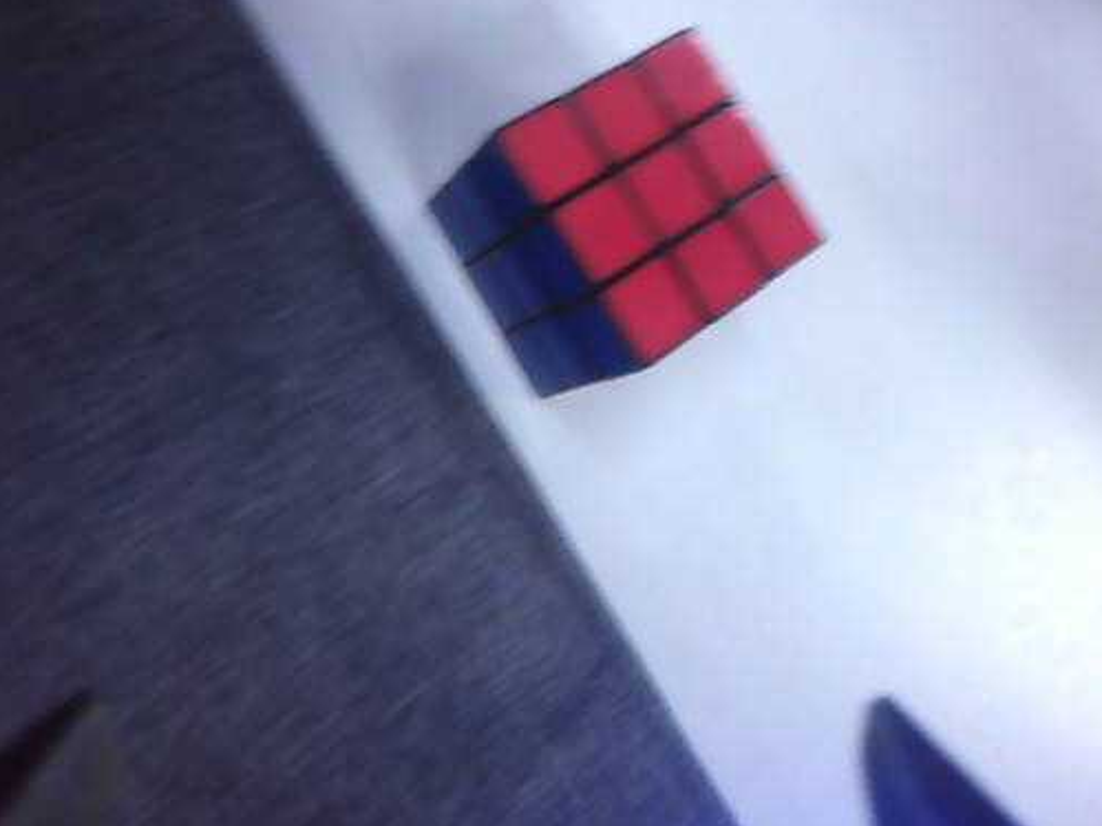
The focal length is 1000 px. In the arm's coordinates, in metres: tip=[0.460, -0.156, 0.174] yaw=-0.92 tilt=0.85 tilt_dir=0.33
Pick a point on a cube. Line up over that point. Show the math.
Cube: pixel (615, 217)
Going straight down, the gripper lands at: (326, 646)
Gap right in the image ≈ 0.045 m
Gap up in the image ≈ 0.084 m
Image right, in the arm's axes = (cos(yaw), sin(yaw)) = (cos(-0.92), sin(-0.92)) = (0.606, -0.796)
Image up, in the arm's axes = (-sin(yaw), cos(yaw)) = (0.796, 0.606)
Move = gap right × image right + gap up × image up = 0.045 × (0.606, -0.796) + 0.084 × (0.796, 0.606) = (0.094, 0.015) m
New position = tip + move = (0.460, -0.156) + (0.094, 0.015) = (0.554, -0.141) m
Length of the move = √(0.094² + 0.015²) = 0.095 m
Already lined up (within 0.02 m)? 0.095 ≥ 0.02, so no
